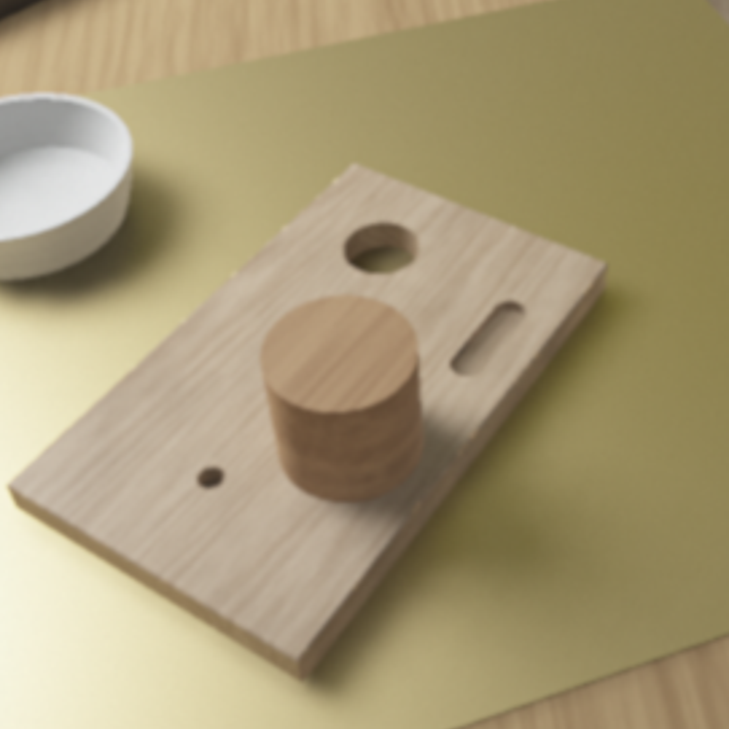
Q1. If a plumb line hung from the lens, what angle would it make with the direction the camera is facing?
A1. 42°

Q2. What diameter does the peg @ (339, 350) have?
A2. 1.6 inches

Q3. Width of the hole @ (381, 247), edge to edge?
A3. 1.0 inches

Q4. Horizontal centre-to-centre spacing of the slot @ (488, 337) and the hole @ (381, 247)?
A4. 2.1 inches

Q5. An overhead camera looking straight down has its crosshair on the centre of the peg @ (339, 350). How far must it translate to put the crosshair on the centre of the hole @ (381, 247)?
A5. 3.1 inches

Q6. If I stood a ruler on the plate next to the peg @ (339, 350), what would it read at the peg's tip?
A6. 1.5 inches

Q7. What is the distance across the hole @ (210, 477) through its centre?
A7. 0.3 inches

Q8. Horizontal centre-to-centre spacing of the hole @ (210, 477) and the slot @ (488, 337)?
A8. 3.6 inches

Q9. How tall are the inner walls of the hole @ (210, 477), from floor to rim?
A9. 0.2 inches

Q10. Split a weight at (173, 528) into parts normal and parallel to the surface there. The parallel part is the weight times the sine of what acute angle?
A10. 0°

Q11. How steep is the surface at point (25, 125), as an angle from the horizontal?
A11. 75°

